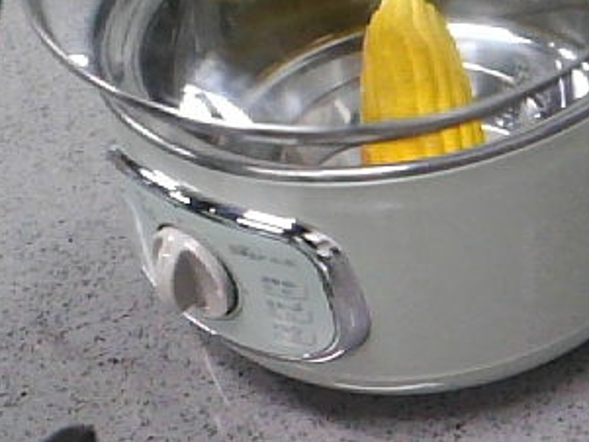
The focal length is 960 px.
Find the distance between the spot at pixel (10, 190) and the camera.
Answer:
Approx. 55.6 centimeters.
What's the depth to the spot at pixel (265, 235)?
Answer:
Approx. 32.2 centimeters.
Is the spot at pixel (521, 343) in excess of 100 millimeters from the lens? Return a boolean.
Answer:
True
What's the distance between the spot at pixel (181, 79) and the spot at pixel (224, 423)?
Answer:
Approx. 14.8 centimeters.
